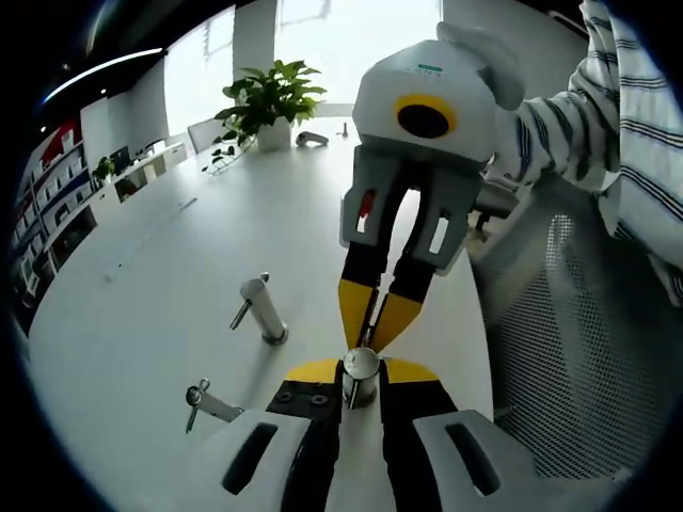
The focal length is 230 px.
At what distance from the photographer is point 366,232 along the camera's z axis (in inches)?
5.12

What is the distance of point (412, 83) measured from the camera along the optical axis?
0.222ft

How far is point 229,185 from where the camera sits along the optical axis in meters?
0.479

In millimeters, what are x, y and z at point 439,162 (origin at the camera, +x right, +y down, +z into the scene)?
(46, -56, 113)

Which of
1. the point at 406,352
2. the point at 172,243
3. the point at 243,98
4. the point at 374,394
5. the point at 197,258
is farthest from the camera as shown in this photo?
the point at 243,98

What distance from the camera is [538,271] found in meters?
0.197

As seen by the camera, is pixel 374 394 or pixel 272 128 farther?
pixel 272 128

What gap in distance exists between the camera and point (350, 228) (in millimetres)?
133

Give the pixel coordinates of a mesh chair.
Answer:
(555,321)

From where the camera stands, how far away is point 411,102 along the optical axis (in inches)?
2.96

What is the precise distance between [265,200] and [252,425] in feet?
1.362

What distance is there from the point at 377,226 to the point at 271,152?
0.763 meters

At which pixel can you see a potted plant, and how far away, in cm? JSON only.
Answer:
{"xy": [272, 101], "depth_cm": 59.5}

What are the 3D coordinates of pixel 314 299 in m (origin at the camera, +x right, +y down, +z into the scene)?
(-0.043, 0.039, 0.225)

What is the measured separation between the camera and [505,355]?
188mm

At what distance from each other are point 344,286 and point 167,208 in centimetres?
56.8

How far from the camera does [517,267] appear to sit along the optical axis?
220 mm

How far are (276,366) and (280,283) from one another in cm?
9.9

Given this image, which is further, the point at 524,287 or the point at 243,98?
the point at 243,98
